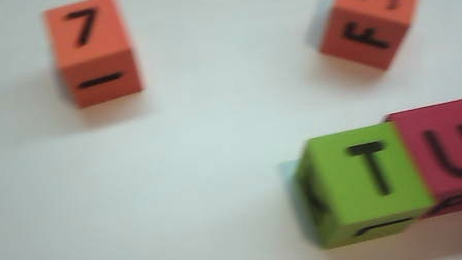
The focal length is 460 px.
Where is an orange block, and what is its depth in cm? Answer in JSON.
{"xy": [372, 12], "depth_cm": 30.2}
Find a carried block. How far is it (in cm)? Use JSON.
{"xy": [360, 182], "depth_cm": 24.4}
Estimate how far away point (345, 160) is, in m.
0.251
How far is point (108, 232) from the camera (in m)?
0.289
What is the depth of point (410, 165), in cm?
24.8
